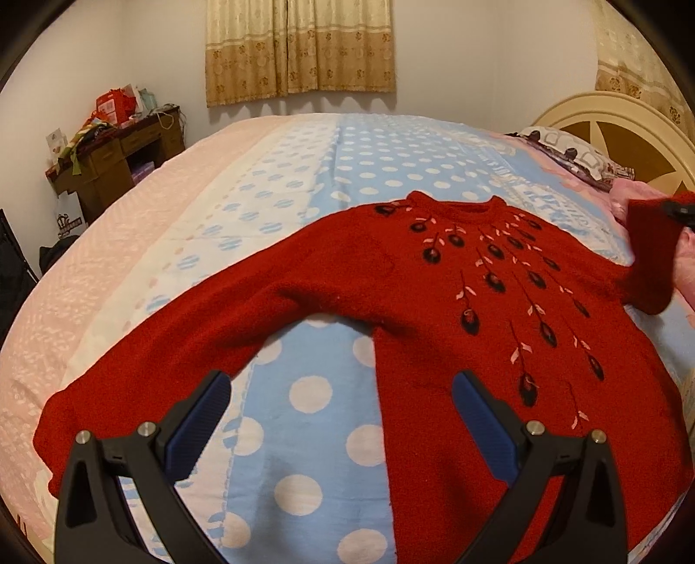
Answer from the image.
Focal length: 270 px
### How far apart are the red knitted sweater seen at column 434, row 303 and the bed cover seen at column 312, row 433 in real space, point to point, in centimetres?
14.7

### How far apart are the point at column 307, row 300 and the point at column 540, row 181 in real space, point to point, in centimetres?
71.9

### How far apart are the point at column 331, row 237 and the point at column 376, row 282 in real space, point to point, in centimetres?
8.8

